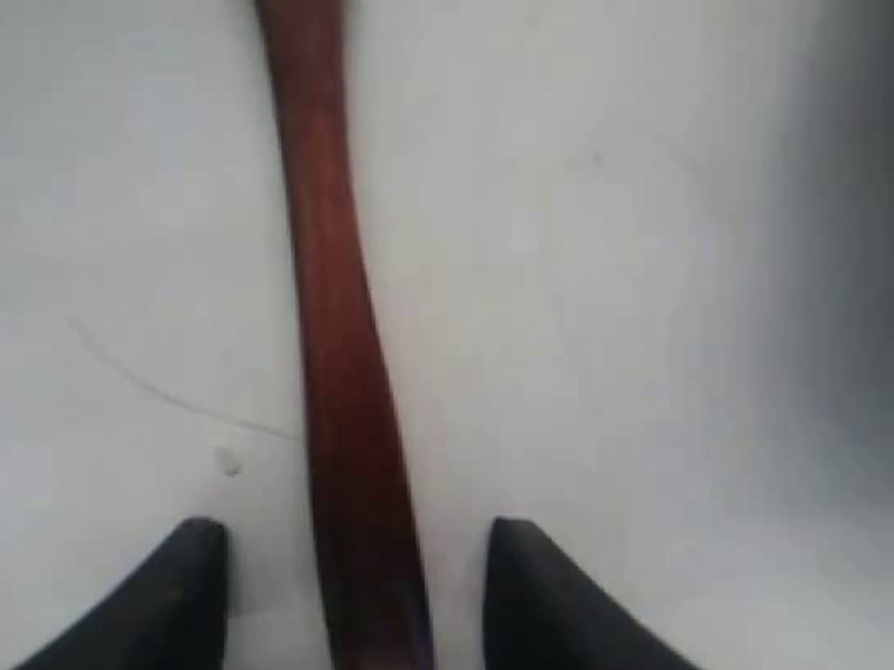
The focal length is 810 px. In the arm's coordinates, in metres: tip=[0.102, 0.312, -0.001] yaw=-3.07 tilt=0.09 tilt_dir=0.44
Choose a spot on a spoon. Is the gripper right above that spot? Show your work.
Spoon: pixel (343, 412)
Going straight down, the gripper lands at: (361, 577)
Offset right in the image ≈ -0.003 m
Offset up in the image ≈ 0.028 m
Image right, in the arm's axes = (cos(yaw), sin(yaw)) = (cos(-3.07), sin(-3.07)) = (-0.997, -0.072)
Image up, in the arm's axes = (-sin(yaw), cos(yaw)) = (0.072, -0.997)
Move = offset right × image right + offset up × image up = -0.003 × (-0.997, -0.072) + 0.028 × (0.072, -0.997) = (0.005, -0.028) m
Goal = tip + move = (0.102, 0.312) + (0.005, -0.028) = (0.107, 0.284) m
Length of the move = √(0.005² + (-0.028)²) = 0.028 m
Lined up (within 0.02 m)? 0.028 ≥ 0.02, so no
